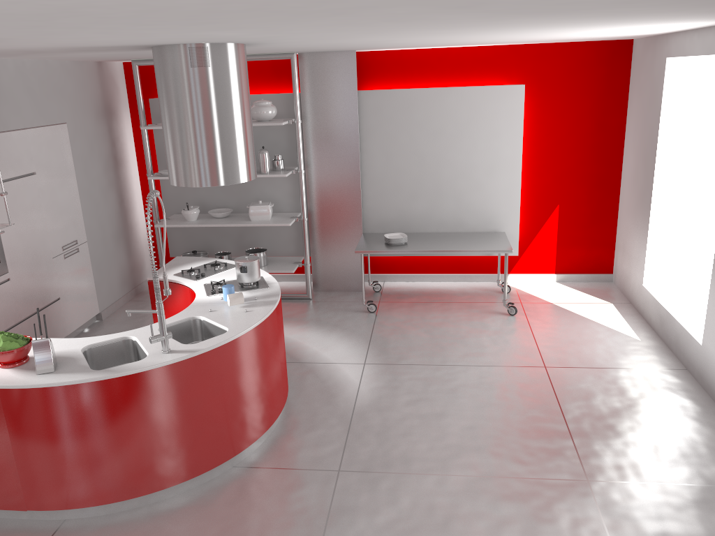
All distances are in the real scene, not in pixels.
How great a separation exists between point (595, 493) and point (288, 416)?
2121mm

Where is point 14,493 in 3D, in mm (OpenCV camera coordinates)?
(-1915, 1256, 3455)

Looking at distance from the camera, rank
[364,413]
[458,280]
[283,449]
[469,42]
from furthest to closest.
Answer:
[458,280] → [469,42] → [364,413] → [283,449]

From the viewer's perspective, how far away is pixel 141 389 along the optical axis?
3.40 metres

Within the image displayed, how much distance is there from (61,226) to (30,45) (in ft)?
8.40

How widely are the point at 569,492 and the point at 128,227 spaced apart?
5.50 m

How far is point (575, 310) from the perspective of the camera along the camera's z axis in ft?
20.6

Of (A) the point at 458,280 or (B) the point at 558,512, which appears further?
(A) the point at 458,280

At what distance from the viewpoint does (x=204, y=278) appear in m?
4.86

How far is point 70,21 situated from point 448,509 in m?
3.03

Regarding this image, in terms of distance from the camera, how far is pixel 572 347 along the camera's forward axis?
17.8ft

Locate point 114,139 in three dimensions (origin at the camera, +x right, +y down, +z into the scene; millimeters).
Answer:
(-2664, -1403, 6779)

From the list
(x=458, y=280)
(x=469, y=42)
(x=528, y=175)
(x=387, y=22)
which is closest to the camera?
(x=387, y=22)

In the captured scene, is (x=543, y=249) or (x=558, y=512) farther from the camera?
(x=543, y=249)

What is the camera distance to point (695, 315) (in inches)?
207

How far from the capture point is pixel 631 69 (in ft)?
20.9

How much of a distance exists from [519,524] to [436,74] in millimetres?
4751

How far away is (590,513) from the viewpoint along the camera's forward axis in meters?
3.42

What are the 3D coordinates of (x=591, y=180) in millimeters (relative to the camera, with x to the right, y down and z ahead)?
(2547, -956, 6754)

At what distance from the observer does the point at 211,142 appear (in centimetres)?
427

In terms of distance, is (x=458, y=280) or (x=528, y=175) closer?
(x=528, y=175)

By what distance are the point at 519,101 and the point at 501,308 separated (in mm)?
2127

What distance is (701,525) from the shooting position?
10.8 feet
